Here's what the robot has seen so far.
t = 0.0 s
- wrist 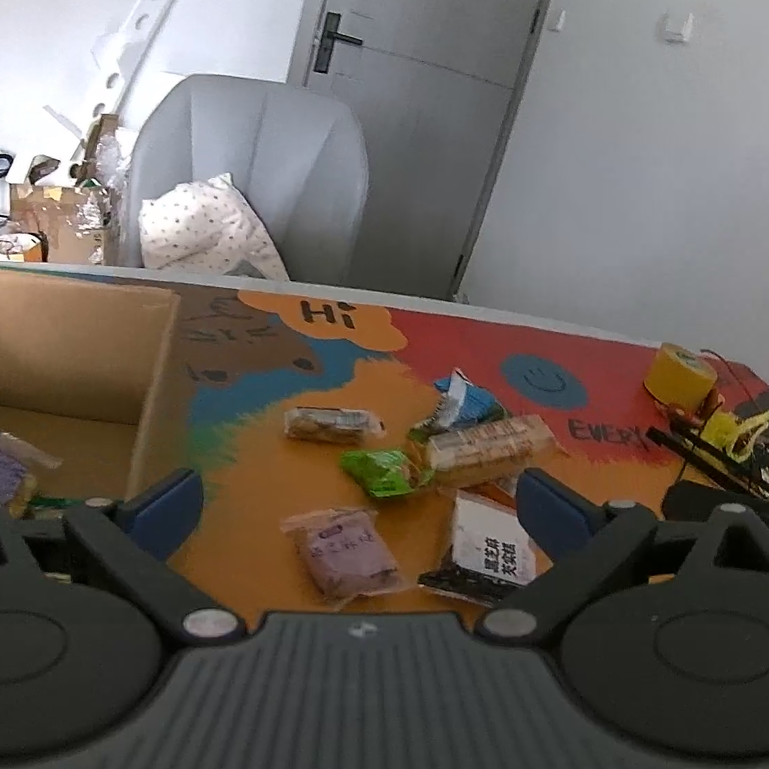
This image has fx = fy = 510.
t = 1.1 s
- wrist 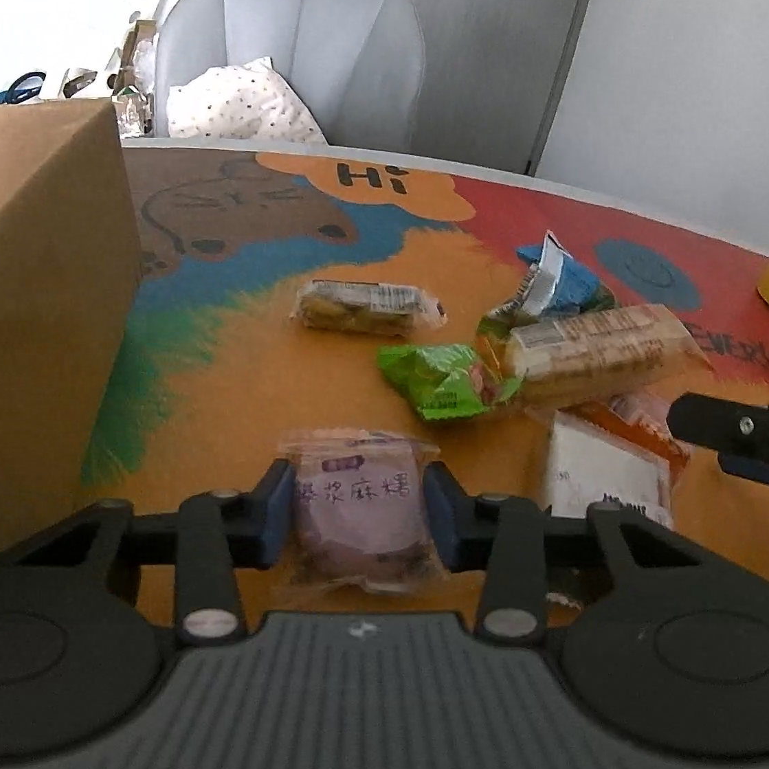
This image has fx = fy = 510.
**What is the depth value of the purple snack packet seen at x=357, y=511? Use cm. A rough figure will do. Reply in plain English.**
Looking through the camera, the purple snack packet seen at x=357, y=511 is about 13 centimetres away.

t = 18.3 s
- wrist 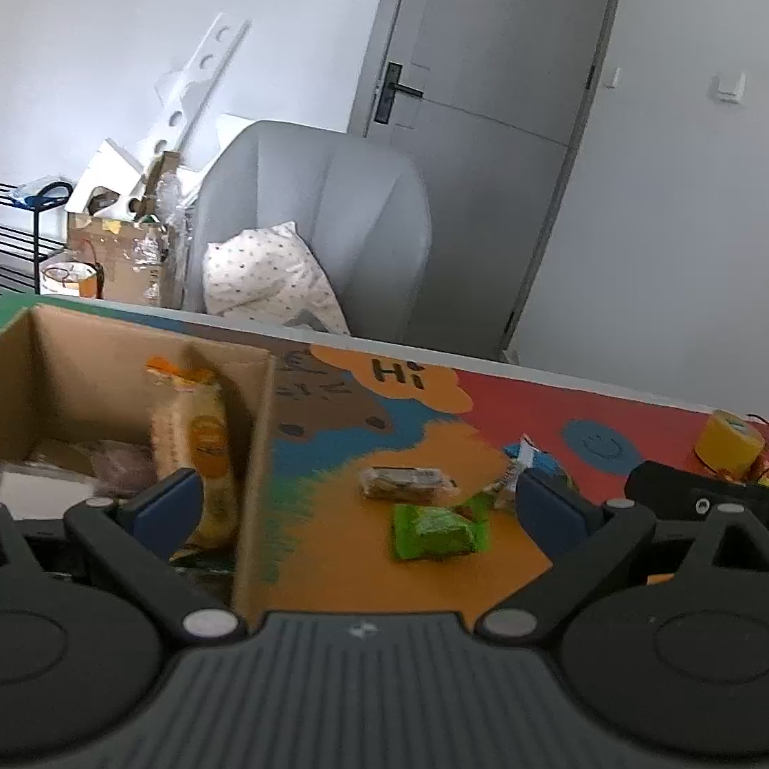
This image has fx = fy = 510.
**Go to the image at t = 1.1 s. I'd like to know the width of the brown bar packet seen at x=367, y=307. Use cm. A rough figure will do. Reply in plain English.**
To grasp the brown bar packet seen at x=367, y=307, the gripper must open about 2 centimetres.

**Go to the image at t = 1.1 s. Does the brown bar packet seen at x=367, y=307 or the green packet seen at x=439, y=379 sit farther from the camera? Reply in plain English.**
Out of the brown bar packet seen at x=367, y=307 and the green packet seen at x=439, y=379, the one further from the camera is the brown bar packet.

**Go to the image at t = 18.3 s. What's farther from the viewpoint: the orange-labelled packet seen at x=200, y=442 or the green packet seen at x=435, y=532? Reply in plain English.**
As for the orange-labelled packet seen at x=200, y=442 and the green packet seen at x=435, y=532, the farther away is the green packet.

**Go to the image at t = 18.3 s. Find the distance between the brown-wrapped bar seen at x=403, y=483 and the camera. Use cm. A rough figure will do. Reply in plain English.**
The picture puts the brown-wrapped bar seen at x=403, y=483 at a depth of 34 centimetres.

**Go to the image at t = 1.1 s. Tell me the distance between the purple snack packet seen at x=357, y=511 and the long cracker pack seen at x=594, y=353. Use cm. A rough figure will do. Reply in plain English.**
The actual distance between the purple snack packet seen at x=357, y=511 and the long cracker pack seen at x=594, y=353 is close to 12 centimetres.

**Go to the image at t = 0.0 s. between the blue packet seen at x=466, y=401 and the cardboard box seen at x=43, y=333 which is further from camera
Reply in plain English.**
Of the blue packet seen at x=466, y=401 and the cardboard box seen at x=43, y=333, the one farther from the camera is the blue packet.

